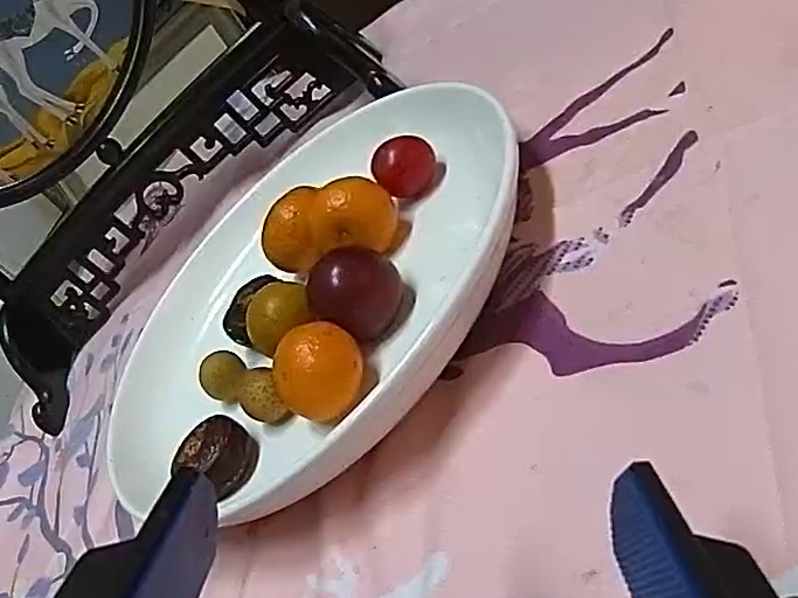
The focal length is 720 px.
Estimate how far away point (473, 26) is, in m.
0.46
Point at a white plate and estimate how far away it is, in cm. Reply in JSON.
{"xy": [431, 265], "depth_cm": 31.0}
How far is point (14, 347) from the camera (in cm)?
52.8
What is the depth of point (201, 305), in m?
0.42
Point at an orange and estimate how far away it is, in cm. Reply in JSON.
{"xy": [314, 360], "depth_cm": 26.7}
